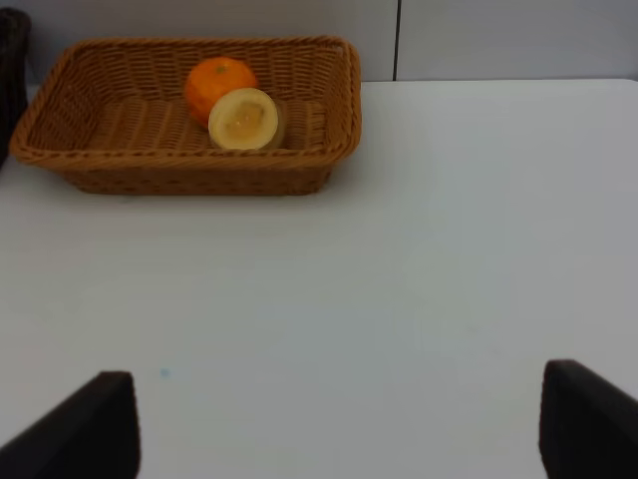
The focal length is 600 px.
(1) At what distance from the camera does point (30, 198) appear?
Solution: Maybe 0.542 m.
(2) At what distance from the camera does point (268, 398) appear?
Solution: Maybe 0.394 m.
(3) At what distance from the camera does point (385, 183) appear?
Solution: Maybe 0.539 m.
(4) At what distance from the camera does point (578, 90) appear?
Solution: Maybe 0.627 m.
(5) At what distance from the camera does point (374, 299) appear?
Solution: Maybe 0.447 m.
